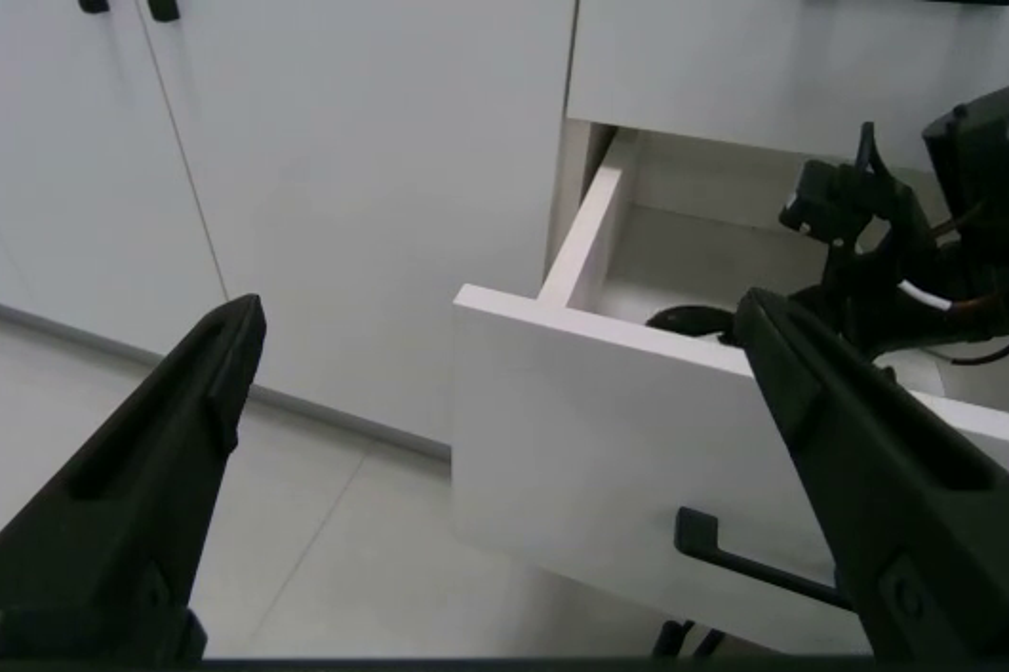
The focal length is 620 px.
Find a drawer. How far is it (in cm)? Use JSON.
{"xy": [617, 429], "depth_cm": 31.4}
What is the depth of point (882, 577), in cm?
8.7
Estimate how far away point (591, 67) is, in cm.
44.3
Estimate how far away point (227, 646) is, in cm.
68.3
